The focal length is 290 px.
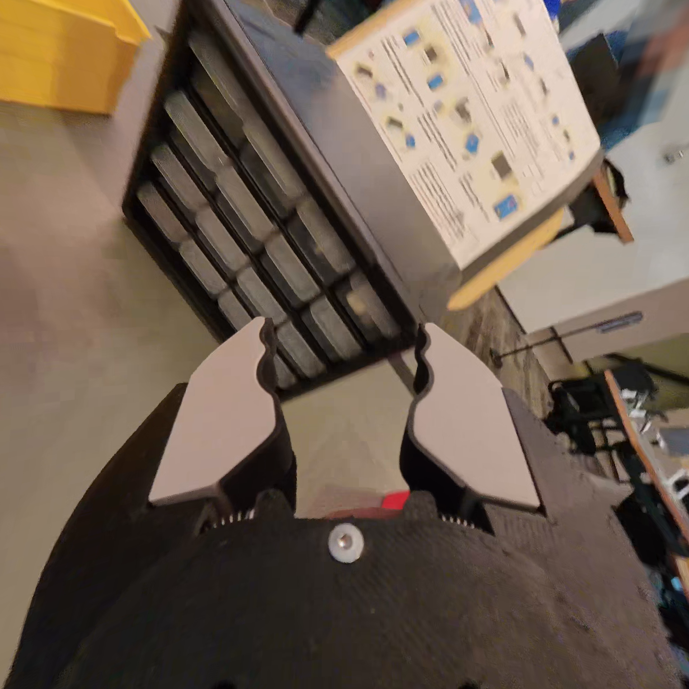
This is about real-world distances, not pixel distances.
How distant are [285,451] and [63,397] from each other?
247 millimetres

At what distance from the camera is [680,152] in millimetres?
2950

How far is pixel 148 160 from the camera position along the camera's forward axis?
247 millimetres

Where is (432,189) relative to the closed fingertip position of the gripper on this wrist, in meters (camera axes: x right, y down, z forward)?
(0.111, -0.184, 0.219)

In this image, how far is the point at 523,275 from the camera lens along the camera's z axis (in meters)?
4.060

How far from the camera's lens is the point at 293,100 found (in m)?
0.188

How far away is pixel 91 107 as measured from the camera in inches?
12.24

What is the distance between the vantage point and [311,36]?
113.06 inches

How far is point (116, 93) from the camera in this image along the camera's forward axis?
31.0 cm

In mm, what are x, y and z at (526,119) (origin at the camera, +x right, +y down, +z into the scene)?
(237, -293, 376)

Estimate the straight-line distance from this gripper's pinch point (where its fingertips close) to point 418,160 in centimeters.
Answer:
31.6

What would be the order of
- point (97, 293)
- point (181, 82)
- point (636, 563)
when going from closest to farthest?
point (636, 563) < point (181, 82) < point (97, 293)

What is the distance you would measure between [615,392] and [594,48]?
1.945 metres

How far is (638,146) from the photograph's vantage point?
3059mm

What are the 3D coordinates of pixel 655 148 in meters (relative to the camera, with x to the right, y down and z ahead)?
(3.241, -2.043, 3.017)

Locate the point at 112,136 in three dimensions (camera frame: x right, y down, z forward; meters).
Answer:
(-0.261, -0.233, 0.325)

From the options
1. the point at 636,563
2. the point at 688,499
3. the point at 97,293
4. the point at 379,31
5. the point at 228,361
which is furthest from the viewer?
the point at 688,499

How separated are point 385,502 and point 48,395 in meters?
0.375

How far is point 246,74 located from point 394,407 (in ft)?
1.463

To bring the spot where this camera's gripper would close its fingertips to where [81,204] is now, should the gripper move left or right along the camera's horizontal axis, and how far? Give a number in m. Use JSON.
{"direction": "left", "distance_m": 0.253}

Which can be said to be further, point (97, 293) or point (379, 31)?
point (379, 31)

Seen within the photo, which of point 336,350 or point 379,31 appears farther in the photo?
point 379,31

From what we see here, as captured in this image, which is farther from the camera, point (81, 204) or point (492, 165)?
point (492, 165)

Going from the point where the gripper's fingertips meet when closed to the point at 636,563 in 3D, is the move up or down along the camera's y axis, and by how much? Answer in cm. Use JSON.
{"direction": "down", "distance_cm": 4.9}

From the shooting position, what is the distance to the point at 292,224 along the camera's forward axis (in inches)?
8.66

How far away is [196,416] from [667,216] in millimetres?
4983

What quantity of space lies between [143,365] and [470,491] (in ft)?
0.963
